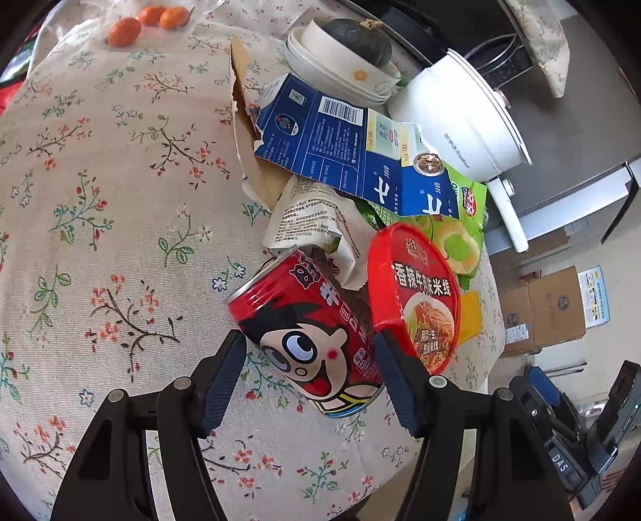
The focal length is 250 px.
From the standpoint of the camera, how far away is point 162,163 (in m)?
0.133

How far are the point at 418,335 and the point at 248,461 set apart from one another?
13.1cm

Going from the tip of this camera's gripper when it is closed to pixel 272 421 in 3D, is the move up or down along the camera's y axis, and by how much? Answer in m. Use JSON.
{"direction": "down", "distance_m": 0.057}

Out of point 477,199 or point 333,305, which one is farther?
point 477,199

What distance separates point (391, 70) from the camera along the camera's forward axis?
259 mm

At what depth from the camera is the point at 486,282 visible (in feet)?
1.302

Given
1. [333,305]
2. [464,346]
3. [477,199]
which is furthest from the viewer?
[464,346]

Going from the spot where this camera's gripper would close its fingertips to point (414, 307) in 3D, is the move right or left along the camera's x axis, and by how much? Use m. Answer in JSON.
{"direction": "right", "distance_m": 0.064}

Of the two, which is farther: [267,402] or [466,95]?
[466,95]

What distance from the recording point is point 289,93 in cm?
18.6

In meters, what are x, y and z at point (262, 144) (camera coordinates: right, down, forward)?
(-0.038, -0.094, 0.163)

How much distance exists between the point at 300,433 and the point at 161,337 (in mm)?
104

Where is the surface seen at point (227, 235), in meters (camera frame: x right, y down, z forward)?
(-0.055, -0.022, 0.149)

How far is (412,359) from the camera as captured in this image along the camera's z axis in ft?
0.279

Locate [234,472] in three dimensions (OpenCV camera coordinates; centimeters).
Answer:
(-4.7, 11.9, 10.3)

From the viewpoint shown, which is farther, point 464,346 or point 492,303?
point 492,303

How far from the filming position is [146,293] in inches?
4.40

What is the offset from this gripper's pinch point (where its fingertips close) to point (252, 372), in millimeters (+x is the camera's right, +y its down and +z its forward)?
(-36, 25, 2)

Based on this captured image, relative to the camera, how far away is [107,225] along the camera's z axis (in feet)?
0.344

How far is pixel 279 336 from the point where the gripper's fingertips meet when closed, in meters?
0.029

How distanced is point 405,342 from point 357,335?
0.026 m

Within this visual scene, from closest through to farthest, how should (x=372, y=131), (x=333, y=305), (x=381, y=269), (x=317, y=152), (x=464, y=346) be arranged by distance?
(x=333, y=305), (x=381, y=269), (x=317, y=152), (x=372, y=131), (x=464, y=346)

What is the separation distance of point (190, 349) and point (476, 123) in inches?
15.85

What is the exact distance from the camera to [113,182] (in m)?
0.110

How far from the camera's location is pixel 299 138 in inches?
7.30

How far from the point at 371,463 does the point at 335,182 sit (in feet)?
0.765

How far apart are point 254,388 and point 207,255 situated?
0.276ft
